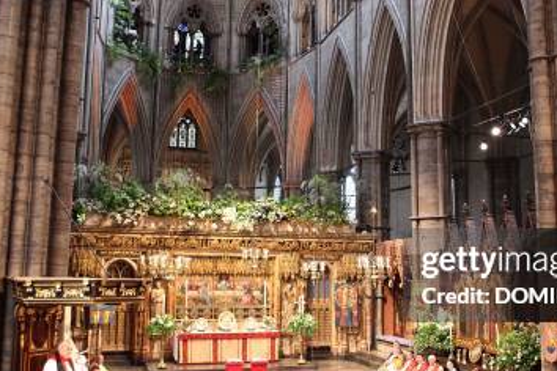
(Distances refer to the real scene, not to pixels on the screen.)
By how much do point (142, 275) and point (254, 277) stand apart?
2784 millimetres

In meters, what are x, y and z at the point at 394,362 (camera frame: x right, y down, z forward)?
(2.33, 3.55, 13.49)

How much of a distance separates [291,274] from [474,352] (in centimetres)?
615

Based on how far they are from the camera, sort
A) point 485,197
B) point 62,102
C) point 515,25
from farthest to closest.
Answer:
1. point 485,197
2. point 515,25
3. point 62,102

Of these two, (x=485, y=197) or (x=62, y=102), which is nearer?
(x=62, y=102)

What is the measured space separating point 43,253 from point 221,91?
21.7 m

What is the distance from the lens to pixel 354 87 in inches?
866

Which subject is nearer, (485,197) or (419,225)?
(419,225)

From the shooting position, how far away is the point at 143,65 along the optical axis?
28.4 meters

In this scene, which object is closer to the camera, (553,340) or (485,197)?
(553,340)

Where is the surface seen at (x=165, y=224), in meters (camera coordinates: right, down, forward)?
(-2.71, 0.93, 16.47)

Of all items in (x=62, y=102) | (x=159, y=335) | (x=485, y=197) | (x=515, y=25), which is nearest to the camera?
(x=62, y=102)

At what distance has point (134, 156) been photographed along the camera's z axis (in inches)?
1155

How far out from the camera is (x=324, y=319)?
58.1ft

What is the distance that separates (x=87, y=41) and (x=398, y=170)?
598 inches

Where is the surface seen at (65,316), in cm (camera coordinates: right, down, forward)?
(-289, 179, 939)

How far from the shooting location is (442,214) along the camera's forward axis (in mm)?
16862

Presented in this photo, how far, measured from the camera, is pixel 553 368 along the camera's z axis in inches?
410

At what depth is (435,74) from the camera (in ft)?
56.9

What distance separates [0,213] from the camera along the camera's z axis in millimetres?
9189

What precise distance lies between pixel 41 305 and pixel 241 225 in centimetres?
833

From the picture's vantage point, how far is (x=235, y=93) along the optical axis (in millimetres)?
30953

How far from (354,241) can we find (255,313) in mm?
3300
